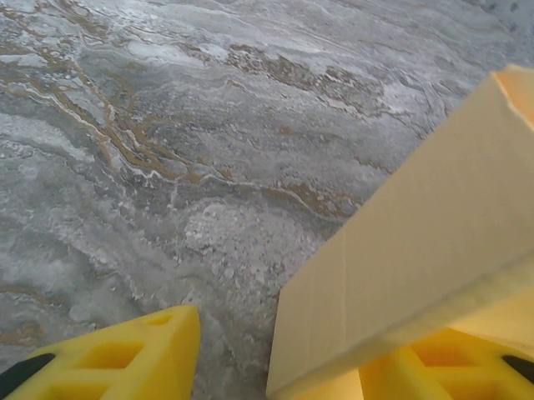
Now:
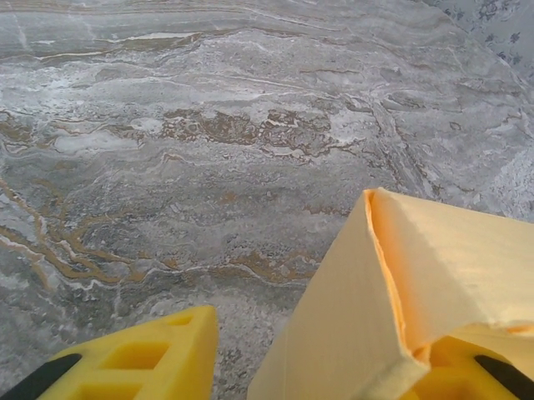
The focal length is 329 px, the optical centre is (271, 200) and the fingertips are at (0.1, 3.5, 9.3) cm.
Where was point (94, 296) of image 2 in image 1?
[153, 184]
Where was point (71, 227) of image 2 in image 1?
[137, 121]
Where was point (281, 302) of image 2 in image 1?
[326, 234]
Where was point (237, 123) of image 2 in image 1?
[297, 70]
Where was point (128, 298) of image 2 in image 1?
[184, 194]
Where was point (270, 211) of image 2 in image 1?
[322, 152]
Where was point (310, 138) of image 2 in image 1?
[364, 99]
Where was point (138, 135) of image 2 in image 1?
[205, 57]
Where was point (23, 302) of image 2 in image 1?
[88, 174]
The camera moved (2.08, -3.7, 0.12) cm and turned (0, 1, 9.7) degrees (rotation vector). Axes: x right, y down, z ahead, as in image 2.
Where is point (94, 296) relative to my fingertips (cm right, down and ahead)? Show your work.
Same point in image 1: (153, 184)
Lens distortion: small
With the camera's turn undone = (153, 184) rotated by (0, -1, -9.7) degrees = (145, 205)
Disparity in y = 205 - 296 = -91 px
Pixels from centre = 205 - 200 = 5 px
Depth = (focal length * move down - pixels from centre * move ahead) / disparity = (329 * (-3.7) - 5 * 0.12) / (-91) = (-1217.3 - 0.6) / (-91) = -1217.9 / (-91) = 13.4 cm
Right of the camera = (x - centre x) * depth / focal length = (94 - 271) * 13.4 / 329 = -7.2 cm
Down from the camera = (y - centre y) * depth / focal length = (296 - 200) * 13.4 / 329 = 3.9 cm
Offset = (right, down, depth) - fingertips = (-7.2, 3.9, 13.4) - (0.1, 3.5, 9.3) = (-7.3, 0.4, 4.1) cm
Between the fingers? no
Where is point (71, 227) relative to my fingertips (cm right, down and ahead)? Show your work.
Same point in image 1: (137, 121)
Lens distortion: small
With the camera's turn undone = (137, 121) rotated by (0, -1, -9.7) degrees = (119, 145)
Disparity in y = 145 - 227 = -82 px
Pixels from centre = 145 - 200 = -55 px
Depth = (focal length * move down - pixels from centre * move ahead) / disparity = (329 * (-3.7) - (-55) * 0.12) / (-82) = (-1217.3 - (-6.6)) / (-82) = -1210.7 / (-82) = 14.8 cm
Right of the camera = (x - centre x) * depth / focal length = (71 - 271) * 14.8 / 329 = -9.0 cm
Down from the camera = (y - centre y) * depth / focal length = (227 - 200) * 14.8 / 329 = 1.2 cm
Offset = (right, down, depth) - fingertips = (-9.0, 1.2, 14.8) - (0.1, 3.5, 9.3) = (-9.1, -2.3, 5.5) cm
Between the fingers? no
